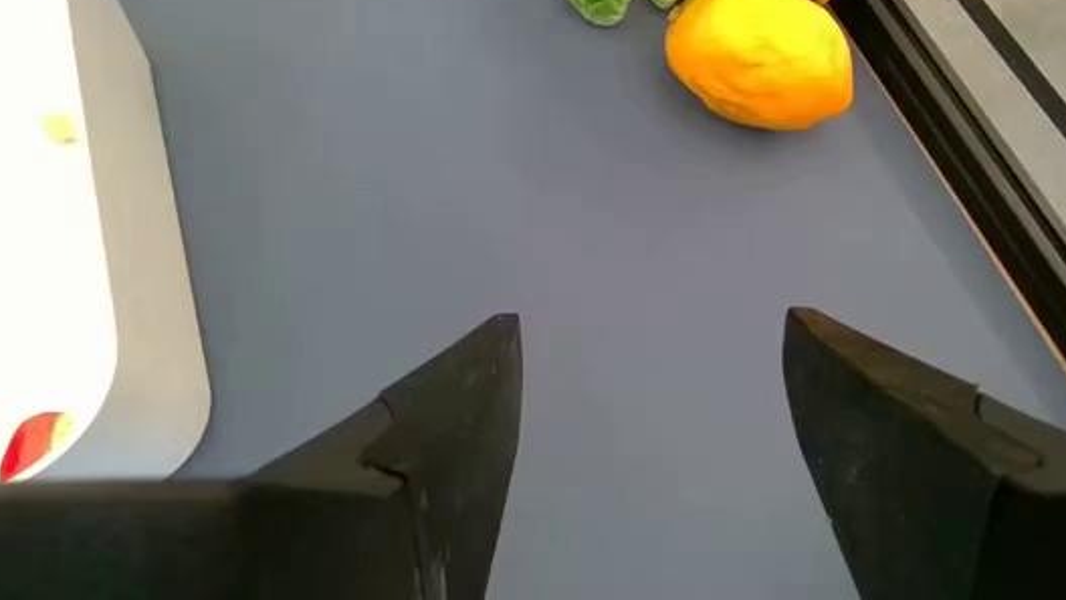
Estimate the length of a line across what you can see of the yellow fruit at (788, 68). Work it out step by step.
True size: about 7.7 cm
Opposite edges: (680, 14), (851, 100)
Size in pixels = sqrt((851 - 680)^2 + (100 - 14)^2) = 191 px
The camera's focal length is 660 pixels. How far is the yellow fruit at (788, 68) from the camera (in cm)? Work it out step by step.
Depth = focal length * true size / size in pixels = 660 * 7.7 / 191 = 26.6 cm
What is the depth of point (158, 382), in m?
0.16
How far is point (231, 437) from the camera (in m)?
0.21
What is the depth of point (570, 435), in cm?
22.2
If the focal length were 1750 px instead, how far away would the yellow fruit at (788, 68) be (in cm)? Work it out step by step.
Depth = focal length * true size / size in pixels = 1750 * 7.7 / 191 = 70.5 cm
